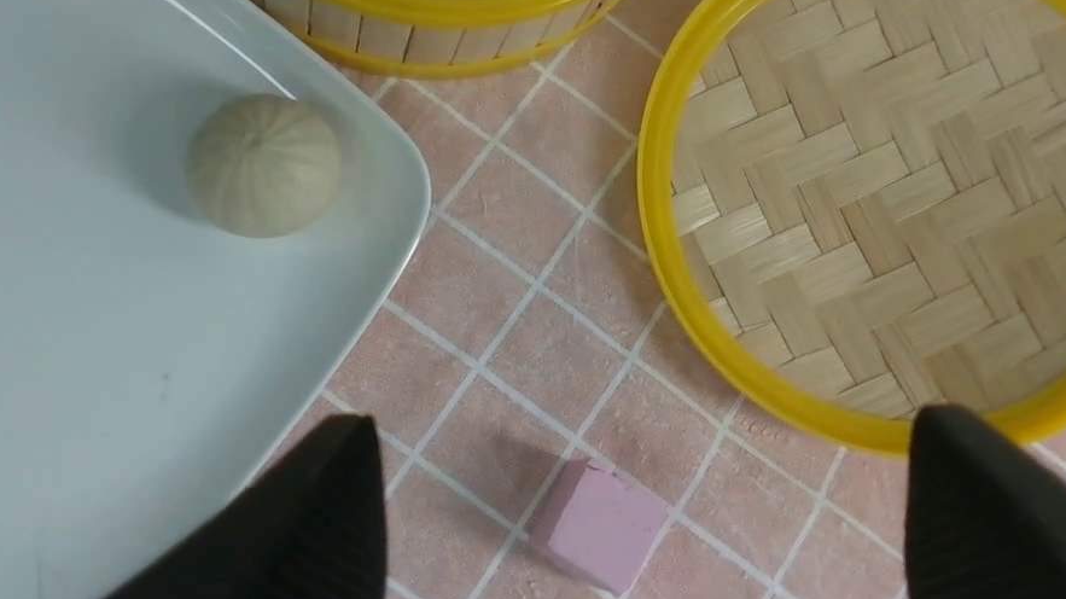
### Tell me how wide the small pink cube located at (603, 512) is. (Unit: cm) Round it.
4

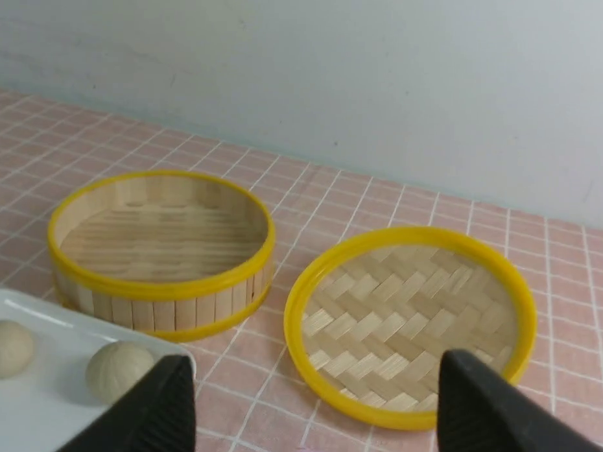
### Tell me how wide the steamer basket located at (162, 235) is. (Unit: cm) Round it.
21

